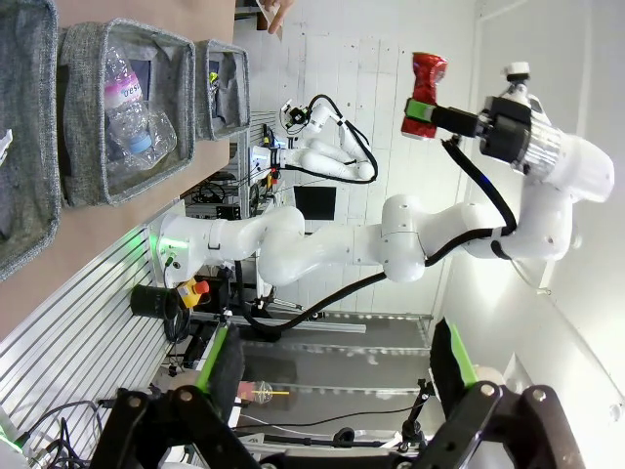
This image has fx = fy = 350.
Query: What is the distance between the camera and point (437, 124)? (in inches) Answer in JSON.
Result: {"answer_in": 17.4}
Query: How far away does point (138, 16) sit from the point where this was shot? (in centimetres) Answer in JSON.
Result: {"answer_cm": 44.0}
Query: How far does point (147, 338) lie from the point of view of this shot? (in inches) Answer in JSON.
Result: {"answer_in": 34.5}
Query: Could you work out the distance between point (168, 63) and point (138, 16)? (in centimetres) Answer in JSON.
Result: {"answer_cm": 10.8}
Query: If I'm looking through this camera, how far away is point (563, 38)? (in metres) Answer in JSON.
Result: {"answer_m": 1.621}
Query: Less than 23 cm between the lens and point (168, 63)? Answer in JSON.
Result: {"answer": false}
